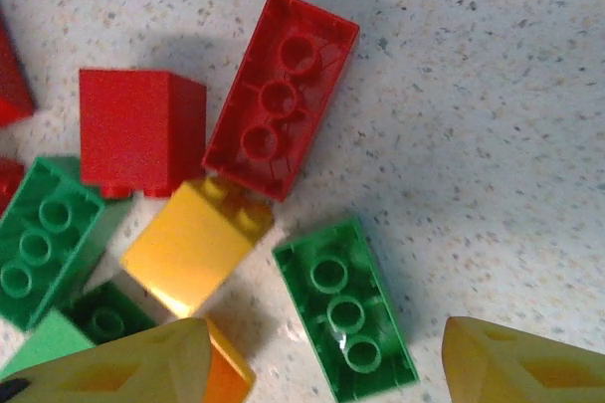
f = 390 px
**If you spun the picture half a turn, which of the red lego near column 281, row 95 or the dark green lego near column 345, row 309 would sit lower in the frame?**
the red lego

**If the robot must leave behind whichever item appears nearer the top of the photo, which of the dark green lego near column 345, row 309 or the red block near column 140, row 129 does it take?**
the dark green lego

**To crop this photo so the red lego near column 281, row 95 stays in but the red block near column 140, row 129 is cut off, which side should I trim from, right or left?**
left

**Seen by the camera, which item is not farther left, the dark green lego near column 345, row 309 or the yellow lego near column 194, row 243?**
the dark green lego

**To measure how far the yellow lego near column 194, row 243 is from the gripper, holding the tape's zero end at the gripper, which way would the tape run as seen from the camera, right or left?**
left

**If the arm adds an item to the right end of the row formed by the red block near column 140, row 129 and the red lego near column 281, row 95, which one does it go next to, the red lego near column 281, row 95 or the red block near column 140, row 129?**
the red lego

